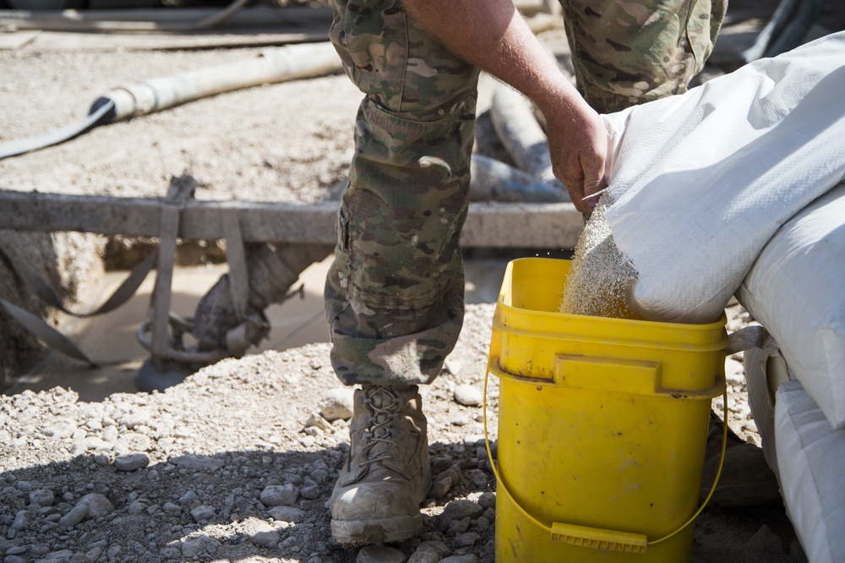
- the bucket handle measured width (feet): 0.8
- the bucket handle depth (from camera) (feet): 4.3
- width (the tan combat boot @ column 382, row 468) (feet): 0.3
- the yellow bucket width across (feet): 0.8
